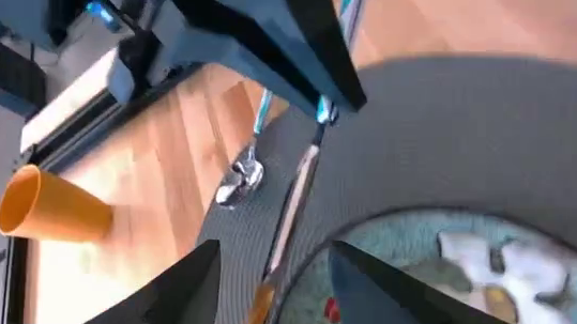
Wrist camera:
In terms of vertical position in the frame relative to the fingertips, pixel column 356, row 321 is further down.
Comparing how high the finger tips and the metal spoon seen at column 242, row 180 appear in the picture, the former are lower.
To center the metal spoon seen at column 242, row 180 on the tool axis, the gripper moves 1.7 cm left and 4.7 cm down.
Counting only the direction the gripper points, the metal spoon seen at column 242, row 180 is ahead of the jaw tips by 23.3 cm.
